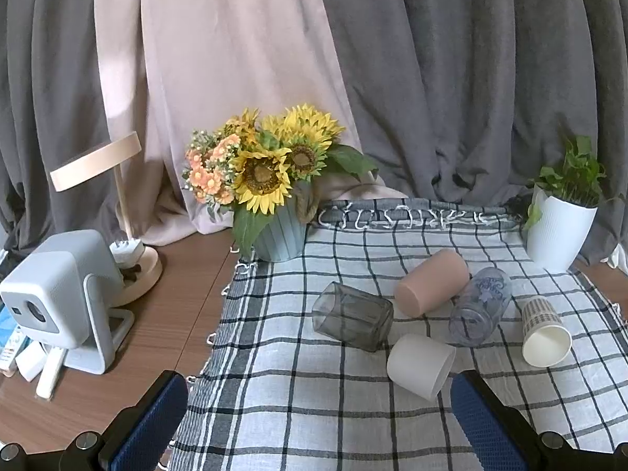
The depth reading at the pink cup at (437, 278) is 17.2 inches.
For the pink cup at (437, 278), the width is 2.6 inches.
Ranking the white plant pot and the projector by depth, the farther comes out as the white plant pot.
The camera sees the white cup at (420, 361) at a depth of 12.8 inches.
